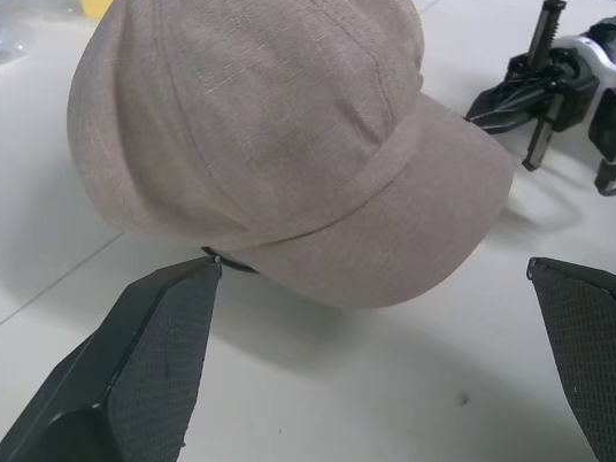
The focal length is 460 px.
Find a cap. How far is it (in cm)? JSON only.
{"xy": [253, 121], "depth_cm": 16.5}
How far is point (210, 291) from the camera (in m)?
0.10
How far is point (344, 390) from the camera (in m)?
0.28
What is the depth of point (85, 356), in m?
0.06
